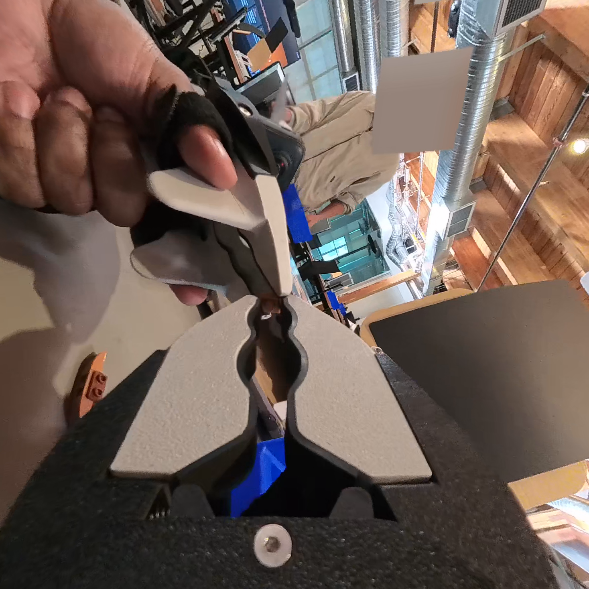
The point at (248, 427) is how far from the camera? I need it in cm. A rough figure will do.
~7cm
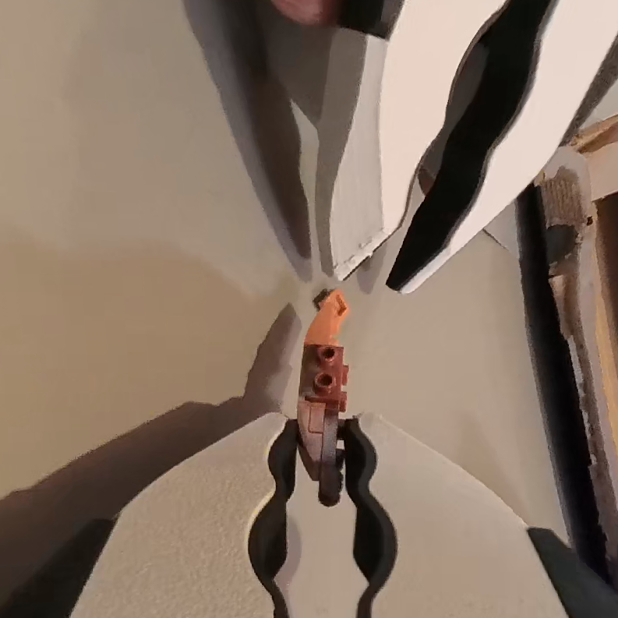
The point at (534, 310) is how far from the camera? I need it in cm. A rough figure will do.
~29cm
